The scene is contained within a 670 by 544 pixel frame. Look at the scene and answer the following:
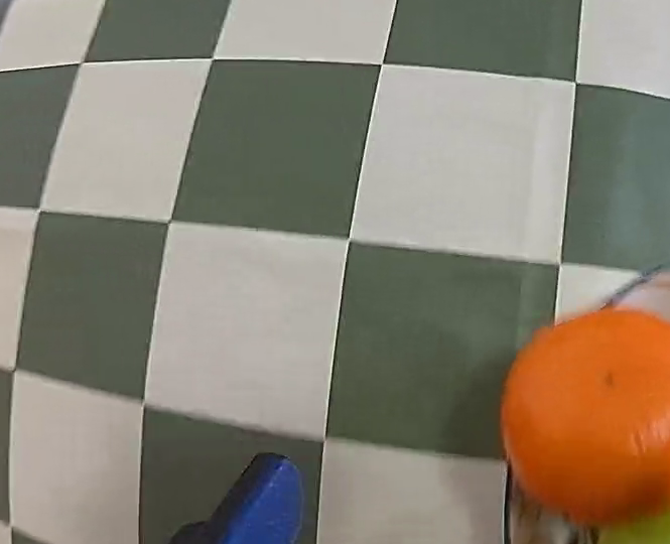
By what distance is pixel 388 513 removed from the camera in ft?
0.702

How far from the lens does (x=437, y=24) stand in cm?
24.3

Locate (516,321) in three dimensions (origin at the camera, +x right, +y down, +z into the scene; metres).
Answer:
(0.065, 0.018, 0.215)

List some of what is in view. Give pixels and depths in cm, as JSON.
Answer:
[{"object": "checkered table", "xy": [275, 307], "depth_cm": 23.7}]

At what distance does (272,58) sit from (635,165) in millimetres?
158

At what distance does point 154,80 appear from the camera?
272 mm

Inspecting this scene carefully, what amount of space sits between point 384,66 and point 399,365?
0.120 m

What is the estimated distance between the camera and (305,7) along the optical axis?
10.21 inches

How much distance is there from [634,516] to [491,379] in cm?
8.1

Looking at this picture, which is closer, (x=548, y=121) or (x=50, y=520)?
(x=548, y=121)

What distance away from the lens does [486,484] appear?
0.680ft

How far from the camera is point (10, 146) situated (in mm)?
289

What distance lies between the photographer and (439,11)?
24.4cm

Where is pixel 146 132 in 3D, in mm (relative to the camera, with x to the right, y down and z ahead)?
(-88, -61, 267)

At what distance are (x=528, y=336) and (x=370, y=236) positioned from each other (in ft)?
0.229

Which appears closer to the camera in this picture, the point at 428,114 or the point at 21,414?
the point at 428,114

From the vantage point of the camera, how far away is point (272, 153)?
0.249 metres

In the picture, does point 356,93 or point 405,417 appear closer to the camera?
point 405,417
